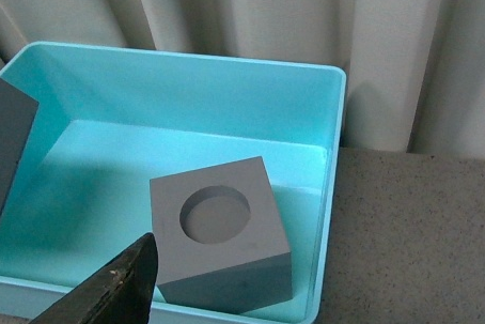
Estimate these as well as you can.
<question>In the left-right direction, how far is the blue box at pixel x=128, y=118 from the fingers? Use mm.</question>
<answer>Left: 189 mm.</answer>
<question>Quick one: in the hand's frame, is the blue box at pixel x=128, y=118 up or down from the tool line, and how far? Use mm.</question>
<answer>Down: 139 mm.</answer>
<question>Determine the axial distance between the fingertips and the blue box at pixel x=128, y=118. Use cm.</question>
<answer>35.4 cm.</answer>
